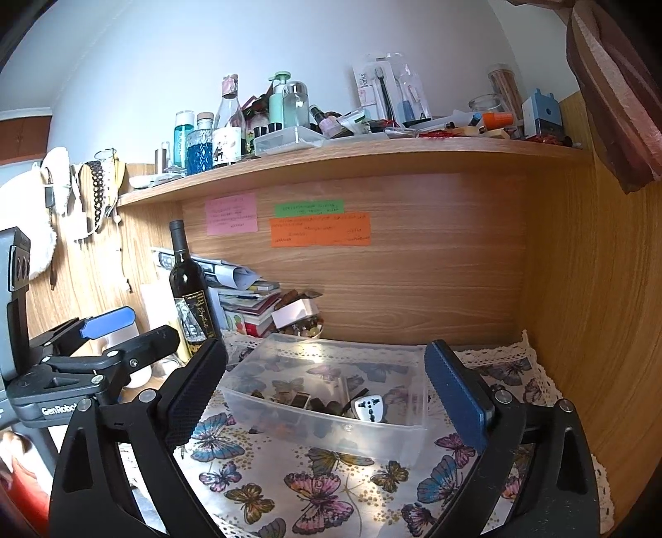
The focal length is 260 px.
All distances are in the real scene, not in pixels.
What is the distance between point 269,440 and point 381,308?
32.7 centimetres

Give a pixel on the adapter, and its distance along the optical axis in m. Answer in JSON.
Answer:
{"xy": [368, 409], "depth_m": 0.284}

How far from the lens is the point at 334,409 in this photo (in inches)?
12.14

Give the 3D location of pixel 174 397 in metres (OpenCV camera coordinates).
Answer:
(-0.049, 0.041, 0.067)

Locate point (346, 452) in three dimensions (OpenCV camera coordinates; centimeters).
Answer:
(2.6, 21.2, 25.1)

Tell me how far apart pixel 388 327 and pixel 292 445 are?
1.022ft

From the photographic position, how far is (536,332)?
31.4 centimetres

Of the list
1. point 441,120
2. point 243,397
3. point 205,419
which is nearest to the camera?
point 441,120

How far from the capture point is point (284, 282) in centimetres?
54.9

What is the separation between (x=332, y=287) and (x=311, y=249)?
89 millimetres

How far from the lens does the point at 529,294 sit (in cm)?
35.5

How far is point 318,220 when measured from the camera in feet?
1.604

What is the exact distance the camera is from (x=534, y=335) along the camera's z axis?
32.0 cm

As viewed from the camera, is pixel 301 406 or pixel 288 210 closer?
pixel 301 406

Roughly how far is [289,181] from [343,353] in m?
0.311

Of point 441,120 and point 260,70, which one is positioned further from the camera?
point 260,70

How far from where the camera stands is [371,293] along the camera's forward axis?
49.9 centimetres

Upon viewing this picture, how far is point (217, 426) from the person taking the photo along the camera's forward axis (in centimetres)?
29.3
